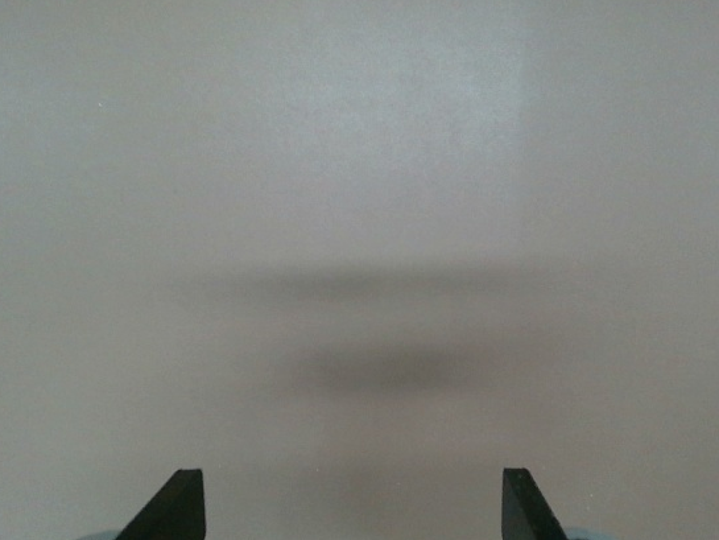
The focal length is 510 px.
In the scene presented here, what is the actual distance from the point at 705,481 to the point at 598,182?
0.334 metres

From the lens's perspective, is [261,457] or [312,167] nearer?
[312,167]

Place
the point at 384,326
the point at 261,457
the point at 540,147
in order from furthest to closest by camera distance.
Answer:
the point at 261,457 → the point at 384,326 → the point at 540,147

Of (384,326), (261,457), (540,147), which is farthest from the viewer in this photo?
(261,457)

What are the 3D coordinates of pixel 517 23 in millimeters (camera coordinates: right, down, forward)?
(137, -214, 440)

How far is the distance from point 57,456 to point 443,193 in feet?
1.594

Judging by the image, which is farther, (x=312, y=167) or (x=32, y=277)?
(x=32, y=277)

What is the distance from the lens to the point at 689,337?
1.566 feet

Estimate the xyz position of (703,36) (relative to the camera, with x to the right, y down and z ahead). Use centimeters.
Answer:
(29.8, -20.3, 43.0)

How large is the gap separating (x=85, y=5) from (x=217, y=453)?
0.437 metres

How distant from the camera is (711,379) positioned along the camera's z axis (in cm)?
48.3

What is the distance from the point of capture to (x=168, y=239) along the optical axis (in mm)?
498

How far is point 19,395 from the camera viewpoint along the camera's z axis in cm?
53.9

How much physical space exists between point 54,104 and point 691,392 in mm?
667

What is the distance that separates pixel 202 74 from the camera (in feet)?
1.535

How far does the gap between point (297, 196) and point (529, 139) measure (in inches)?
8.58

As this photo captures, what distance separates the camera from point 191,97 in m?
0.472

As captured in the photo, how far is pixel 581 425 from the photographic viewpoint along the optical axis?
0.501 metres

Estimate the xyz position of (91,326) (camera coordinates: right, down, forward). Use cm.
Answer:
(-26.6, 5.7, 51.9)

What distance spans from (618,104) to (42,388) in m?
0.624

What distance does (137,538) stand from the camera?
4.56 inches

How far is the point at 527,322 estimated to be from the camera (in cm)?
48.6
